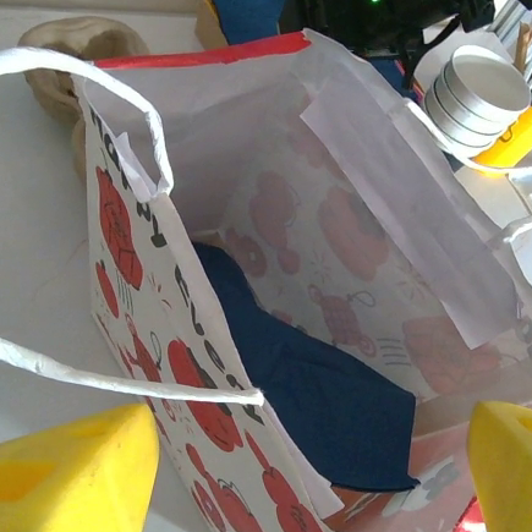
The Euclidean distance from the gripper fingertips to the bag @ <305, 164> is 0.214 m.
